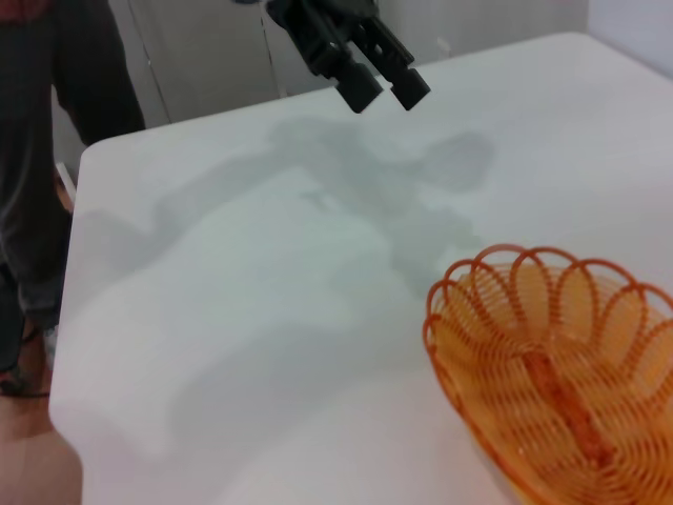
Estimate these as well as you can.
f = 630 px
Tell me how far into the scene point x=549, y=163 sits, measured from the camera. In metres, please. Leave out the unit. 0.567
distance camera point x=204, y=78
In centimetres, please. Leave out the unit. 206.5
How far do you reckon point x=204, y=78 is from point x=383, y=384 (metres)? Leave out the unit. 1.854
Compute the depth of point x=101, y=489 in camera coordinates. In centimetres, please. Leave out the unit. 36.0
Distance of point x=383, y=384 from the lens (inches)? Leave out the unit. 15.5
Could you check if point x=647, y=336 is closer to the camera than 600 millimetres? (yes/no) Yes
